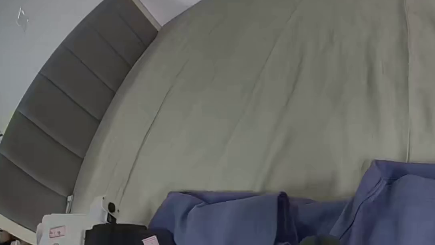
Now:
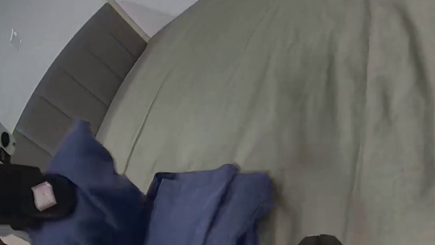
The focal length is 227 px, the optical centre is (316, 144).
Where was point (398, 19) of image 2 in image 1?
[434, 32]
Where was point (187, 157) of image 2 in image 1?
[210, 154]
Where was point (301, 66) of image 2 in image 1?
[338, 70]
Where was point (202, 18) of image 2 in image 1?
[220, 9]
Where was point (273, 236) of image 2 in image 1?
hidden
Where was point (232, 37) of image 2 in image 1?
[257, 31]
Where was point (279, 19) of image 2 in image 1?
[309, 18]
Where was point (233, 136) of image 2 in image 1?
[265, 136]
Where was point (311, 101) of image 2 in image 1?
[353, 106]
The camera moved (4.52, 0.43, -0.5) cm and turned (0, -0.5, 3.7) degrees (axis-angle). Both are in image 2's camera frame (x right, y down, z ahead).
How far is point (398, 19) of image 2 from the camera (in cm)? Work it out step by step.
In image 1: (434, 32)
Lens distortion: too large to triangulate
Depth by eye ≈ 27.4 cm
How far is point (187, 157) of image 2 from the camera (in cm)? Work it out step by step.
In image 1: (210, 154)
Lens distortion: too large to triangulate
Depth by eye ≈ 29.2 cm
